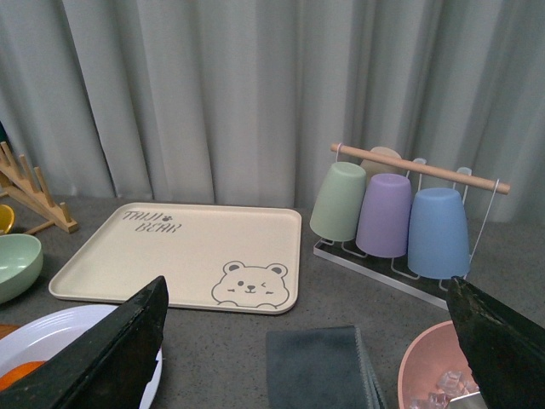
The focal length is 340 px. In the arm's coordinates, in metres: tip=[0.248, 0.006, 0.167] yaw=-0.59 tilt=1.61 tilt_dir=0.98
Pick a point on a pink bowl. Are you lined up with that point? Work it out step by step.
Pink bowl: at (422, 362)
Going straight down, the gripper lands: below the image
Error right in the image ~ 0.134 m
Error up in the image ~ 0.147 m
Image right, in the arm's axes = (cos(yaw), sin(yaw)) = (cos(-0.59), sin(-0.59)) = (0.831, -0.556)
Image up, in the arm's axes = (-sin(yaw), cos(yaw)) = (0.556, 0.831)
Move = error right * image right + error up * image up = 0.134 * (0.831, -0.556) + 0.147 * (0.556, 0.831) = (0.193, 0.048) m
Target = tip + move = (0.248, 0.006) + (0.193, 0.048) = (0.441, 0.054) m
Length of the move = sqrt(0.193**2 + 0.048**2) = 0.199 m
Lined up (within 0.02 m)? 0.199 >= 0.02, so no
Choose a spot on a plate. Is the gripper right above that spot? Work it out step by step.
Plate: at (40, 340)
Going straight down, the gripper lands: below the image
Error right in the image ~ -0.299 m
Error up in the image ~ 0.207 m
Image right, in the arm's axes = (cos(yaw), sin(yaw)) = (cos(-0.59), sin(-0.59)) = (0.831, -0.556)
Image up, in the arm's axes = (-sin(yaw), cos(yaw)) = (0.556, 0.831)
Move = error right * image right + error up * image up = -0.299 * (0.831, -0.556) + 0.207 * (0.556, 0.831) = (-0.133, 0.338) m
Target = tip + move = (0.248, 0.006) + (-0.133, 0.338) = (0.115, 0.344) m
Length of the move = sqrt((-0.133)**2 + 0.338**2) = 0.363 m
Lined up (within 0.02 m)? 0.363 >= 0.02, so no
